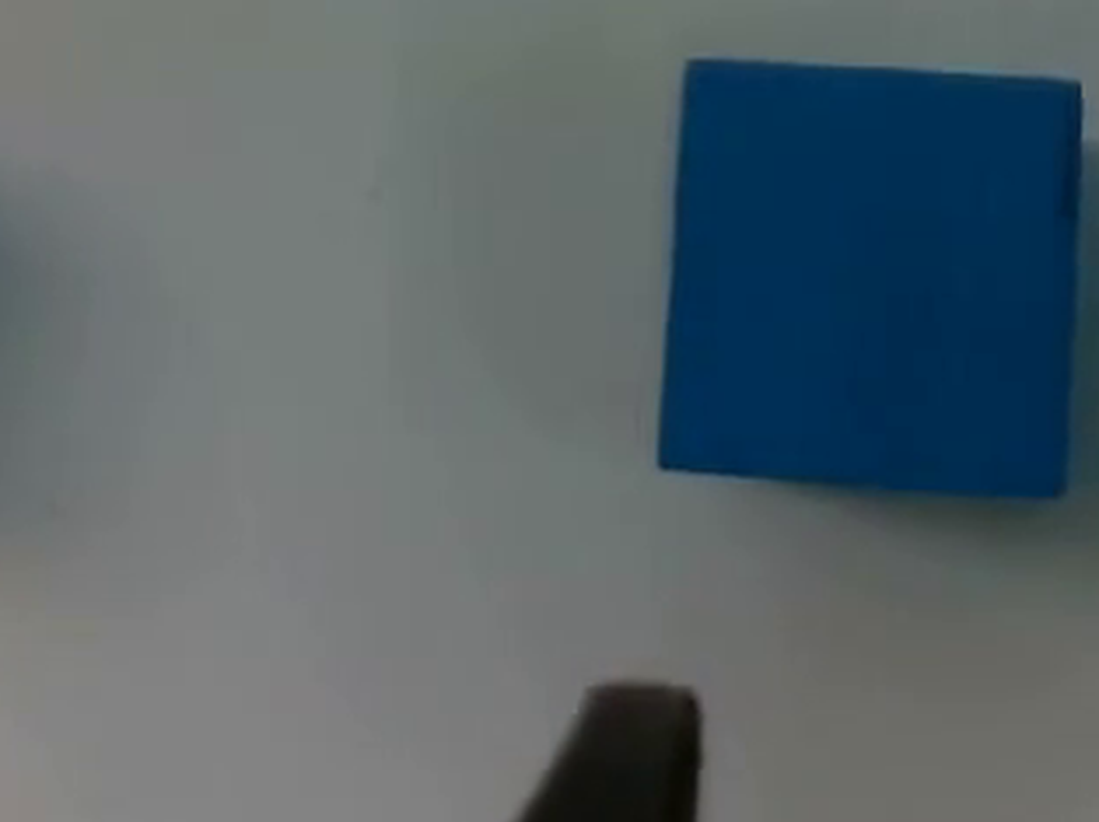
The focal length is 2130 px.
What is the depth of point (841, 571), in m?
0.303
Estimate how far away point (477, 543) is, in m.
0.309
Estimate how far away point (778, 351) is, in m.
0.257
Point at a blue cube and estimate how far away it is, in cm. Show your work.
Location: (873, 281)
Opposite edges: (861, 487), (887, 68)
Span in pixels = √((887 - 861)² + (487 - 68)²) = 420 px
True span ≈ 5.1 cm
Depth = focal length × true span / span in pixels = 2130 × 5.1 / 420 = 25.9 cm
